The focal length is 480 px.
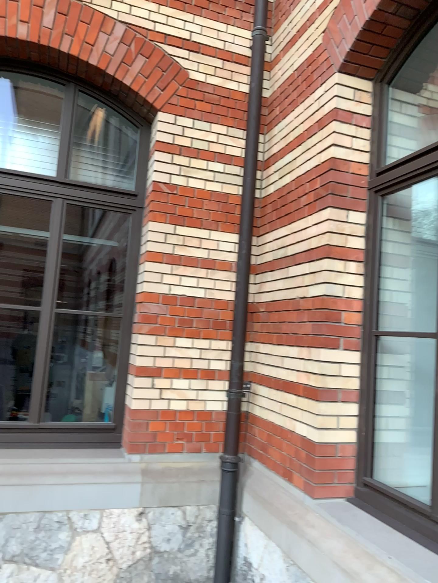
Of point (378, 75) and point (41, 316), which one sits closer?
point (378, 75)

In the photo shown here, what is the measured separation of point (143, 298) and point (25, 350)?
34.3 inches

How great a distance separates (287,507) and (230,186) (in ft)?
7.01

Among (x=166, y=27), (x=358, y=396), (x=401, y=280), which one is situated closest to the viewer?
(x=358, y=396)

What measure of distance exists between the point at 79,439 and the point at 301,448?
5.00 feet

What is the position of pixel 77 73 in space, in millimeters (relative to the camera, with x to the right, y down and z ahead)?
(-962, -1456, 3318)

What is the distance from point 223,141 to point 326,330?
1.67 m

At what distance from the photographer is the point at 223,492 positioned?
322 cm

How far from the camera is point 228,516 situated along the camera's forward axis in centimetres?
317

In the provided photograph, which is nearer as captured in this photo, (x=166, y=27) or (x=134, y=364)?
(x=134, y=364)

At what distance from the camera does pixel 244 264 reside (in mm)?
3357

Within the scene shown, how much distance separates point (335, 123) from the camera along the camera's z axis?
281 centimetres

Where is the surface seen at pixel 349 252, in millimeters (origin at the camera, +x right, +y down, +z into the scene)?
(721, -179, 2670)

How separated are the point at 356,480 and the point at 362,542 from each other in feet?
1.79

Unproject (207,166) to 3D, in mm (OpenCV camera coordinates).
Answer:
(-76, -859, 3494)

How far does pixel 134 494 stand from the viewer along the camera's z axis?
121 inches

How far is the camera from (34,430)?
3211 mm

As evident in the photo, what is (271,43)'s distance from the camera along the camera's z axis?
11.8 ft

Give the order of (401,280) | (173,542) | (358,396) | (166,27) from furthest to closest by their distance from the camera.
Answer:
1. (166,27)
2. (173,542)
3. (401,280)
4. (358,396)

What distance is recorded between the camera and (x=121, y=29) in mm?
3361

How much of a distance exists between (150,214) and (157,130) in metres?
0.61

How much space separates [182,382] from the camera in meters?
3.33
